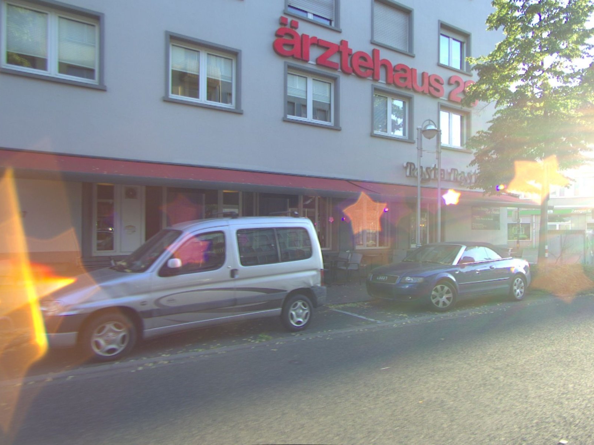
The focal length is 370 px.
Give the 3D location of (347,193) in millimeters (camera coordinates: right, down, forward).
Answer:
(1317, -721, 9575)

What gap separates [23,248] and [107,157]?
2.49 metres

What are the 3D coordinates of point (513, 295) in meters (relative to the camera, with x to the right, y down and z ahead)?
(5.09, 1.66, 8.58)

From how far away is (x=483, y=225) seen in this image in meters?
15.7

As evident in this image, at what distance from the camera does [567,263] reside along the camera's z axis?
34.3ft

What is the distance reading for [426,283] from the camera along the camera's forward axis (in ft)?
23.6

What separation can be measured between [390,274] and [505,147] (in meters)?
6.88

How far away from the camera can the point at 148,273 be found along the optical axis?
4.56m

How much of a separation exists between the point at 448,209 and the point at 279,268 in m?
11.0

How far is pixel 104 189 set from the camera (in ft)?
42.3

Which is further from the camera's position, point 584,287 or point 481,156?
point 481,156

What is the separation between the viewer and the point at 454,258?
306 inches

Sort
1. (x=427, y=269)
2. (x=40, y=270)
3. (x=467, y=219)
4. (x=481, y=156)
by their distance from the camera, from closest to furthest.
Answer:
1. (x=427, y=269)
2. (x=40, y=270)
3. (x=481, y=156)
4. (x=467, y=219)

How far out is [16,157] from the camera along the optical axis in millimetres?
6722

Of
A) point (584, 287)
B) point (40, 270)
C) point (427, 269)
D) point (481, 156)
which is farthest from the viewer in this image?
point (481, 156)

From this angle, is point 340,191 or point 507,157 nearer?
point 340,191

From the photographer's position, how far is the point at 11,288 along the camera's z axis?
7.62 meters

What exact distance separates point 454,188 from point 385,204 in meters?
2.90

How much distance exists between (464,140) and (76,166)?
11519 mm

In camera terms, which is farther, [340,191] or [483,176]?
[483,176]

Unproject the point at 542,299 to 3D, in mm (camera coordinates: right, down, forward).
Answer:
(5678, 1709, 8433)

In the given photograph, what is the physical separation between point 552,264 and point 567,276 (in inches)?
18.5

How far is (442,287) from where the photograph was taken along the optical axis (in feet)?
24.1
